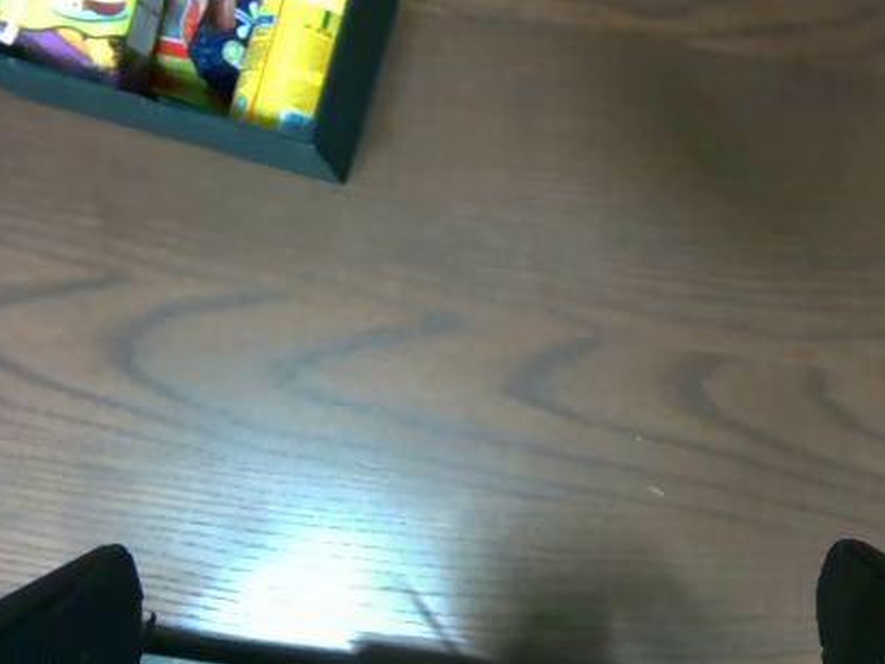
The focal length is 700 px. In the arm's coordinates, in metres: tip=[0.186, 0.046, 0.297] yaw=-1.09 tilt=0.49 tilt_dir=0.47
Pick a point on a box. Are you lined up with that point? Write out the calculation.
Box: pixel (318, 155)
Going straight down, the gripper lands at: (469, 435)
Gap right in the picture ~ -0.077 m
Gap up in the picture ~ 0.145 m
Picture right, in the arm's axes = (cos(yaw), sin(yaw)) = (cos(-1.09), sin(-1.09)) = (0.462, -0.887)
Picture up, in the arm's axes = (-sin(yaw), cos(yaw)) = (0.887, 0.462)
Move = gap right * picture right + gap up * picture up = -0.077 * (0.462, -0.887) + 0.145 * (0.887, 0.462) = (0.093, 0.135) m
New position = tip + move = (0.186, 0.046) + (0.093, 0.135) = (0.279, 0.181) m
Length of the move = sqrt(0.093**2 + 0.135**2) = 0.164 m
Lined up (within 0.02 m)? 0.164 >= 0.02, so no
